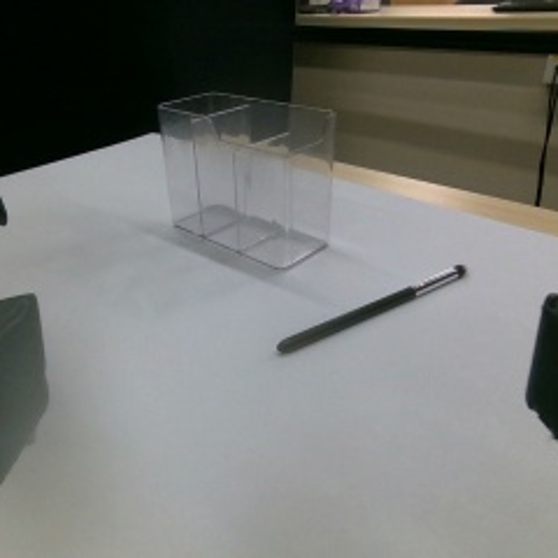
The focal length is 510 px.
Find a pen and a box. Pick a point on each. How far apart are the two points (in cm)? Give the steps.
Pen: at (401, 296), depth ≈ 31.4 cm
Box: at (233, 168), depth ≈ 34.6 cm
Gap in the image plane ≈ 13.6 cm
Depth gap = 34.6 − 31.4 = 3.2 cm
Distance = √(gap in the image plane² + depth gap²) = √(13.6² + 3.2²) = 14.0 cm
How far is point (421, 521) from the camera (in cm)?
19.1
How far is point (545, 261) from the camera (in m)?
0.35
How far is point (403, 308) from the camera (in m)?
0.31
